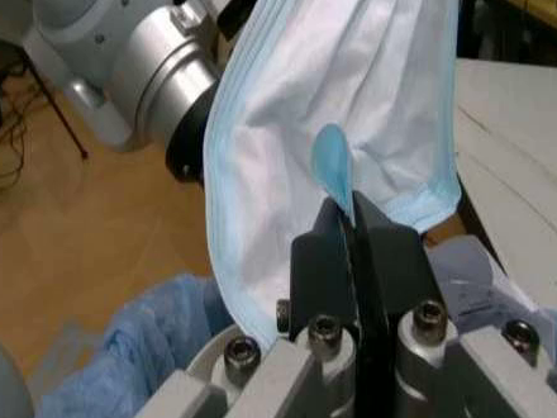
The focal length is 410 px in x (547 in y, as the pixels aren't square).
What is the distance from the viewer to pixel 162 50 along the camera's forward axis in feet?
0.95

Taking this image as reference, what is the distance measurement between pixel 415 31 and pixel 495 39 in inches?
81.06

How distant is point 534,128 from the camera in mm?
599

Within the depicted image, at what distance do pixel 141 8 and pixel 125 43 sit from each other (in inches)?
0.85

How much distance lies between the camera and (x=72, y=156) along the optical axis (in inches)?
82.43

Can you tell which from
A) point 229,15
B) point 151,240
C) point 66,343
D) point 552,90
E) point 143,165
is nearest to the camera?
point 229,15

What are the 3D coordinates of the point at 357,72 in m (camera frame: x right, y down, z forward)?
(0.033, -0.042, 0.166)

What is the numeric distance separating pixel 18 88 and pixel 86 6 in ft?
9.31

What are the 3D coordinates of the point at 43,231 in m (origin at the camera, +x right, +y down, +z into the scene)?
(-0.933, 0.066, 1.683)

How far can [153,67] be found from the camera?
0.29m

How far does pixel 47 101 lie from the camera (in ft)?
8.29

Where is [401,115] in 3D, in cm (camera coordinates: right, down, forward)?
(5.1, -2.9, 16.7)

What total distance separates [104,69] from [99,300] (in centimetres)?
126.0

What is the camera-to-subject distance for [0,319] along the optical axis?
1.37 meters

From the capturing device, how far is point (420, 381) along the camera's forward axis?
87 mm

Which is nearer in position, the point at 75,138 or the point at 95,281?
the point at 95,281

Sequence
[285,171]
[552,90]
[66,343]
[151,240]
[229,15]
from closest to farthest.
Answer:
1. [285,171]
2. [229,15]
3. [552,90]
4. [66,343]
5. [151,240]

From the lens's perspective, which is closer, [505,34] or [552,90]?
[552,90]

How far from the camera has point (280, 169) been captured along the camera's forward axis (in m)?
0.17

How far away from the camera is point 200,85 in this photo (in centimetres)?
29.1

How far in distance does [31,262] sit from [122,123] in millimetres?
1475

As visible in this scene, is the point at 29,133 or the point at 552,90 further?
the point at 29,133

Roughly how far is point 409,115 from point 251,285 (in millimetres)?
83
